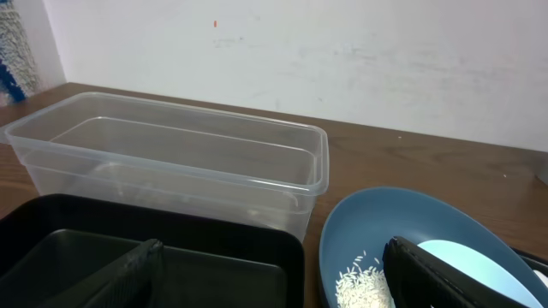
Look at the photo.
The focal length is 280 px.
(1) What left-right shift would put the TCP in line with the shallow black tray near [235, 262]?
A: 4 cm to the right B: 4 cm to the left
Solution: B
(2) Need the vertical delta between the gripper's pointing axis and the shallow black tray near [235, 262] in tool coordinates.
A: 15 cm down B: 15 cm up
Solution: A
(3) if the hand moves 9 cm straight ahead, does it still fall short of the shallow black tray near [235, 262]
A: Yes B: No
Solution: A
